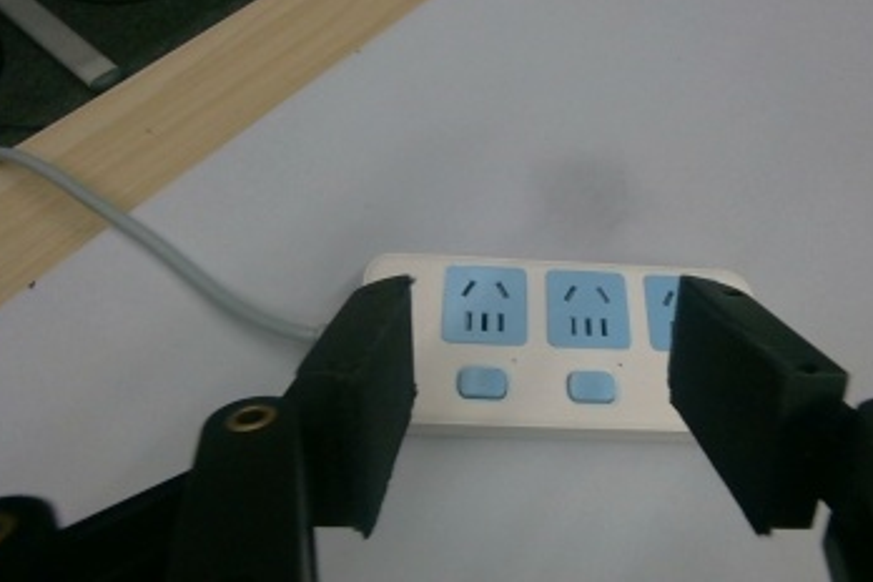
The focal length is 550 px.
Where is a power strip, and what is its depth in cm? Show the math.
Location: (543, 334)
Edge pixels: (547, 434), (556, 261)
Size in pixels = √((556 - 547)² + (434 - 261)²) = 173 px
Actual size ≈ 7.1 cm
Distance = focal length × actual size / size in pixels = 550 × 7.1 / 173 = 22.6 cm
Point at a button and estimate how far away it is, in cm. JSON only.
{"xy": [480, 380], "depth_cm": 20.7}
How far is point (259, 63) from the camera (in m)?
0.327
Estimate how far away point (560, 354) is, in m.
0.215
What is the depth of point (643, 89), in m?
0.318
